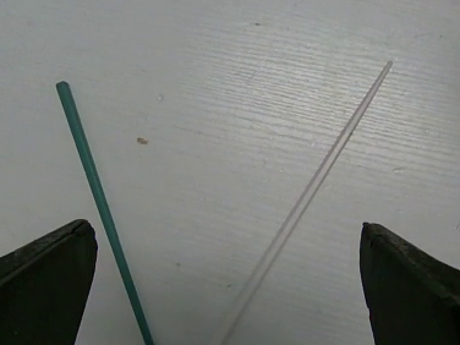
How far do the fingertips need to slide left or right to match up with the green chopstick? (in cm) Count right as positive.

-10.8

What's the forward offset of the green chopstick from the fingertips along the tool axis? (in cm)

15.0

